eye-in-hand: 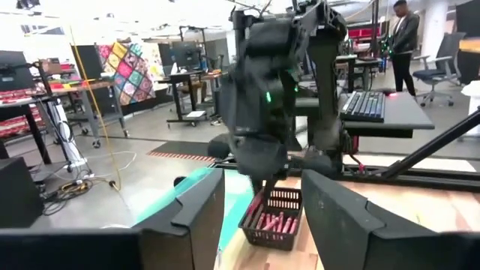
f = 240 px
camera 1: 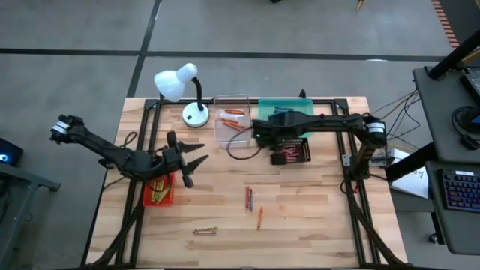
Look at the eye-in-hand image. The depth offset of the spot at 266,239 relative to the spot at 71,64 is -440cm.
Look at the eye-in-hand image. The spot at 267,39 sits 31cm from the camera.
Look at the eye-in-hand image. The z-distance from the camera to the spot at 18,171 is 204cm.
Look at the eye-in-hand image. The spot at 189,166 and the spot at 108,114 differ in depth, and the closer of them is the spot at 189,166.
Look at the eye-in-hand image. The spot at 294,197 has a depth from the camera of 56cm.
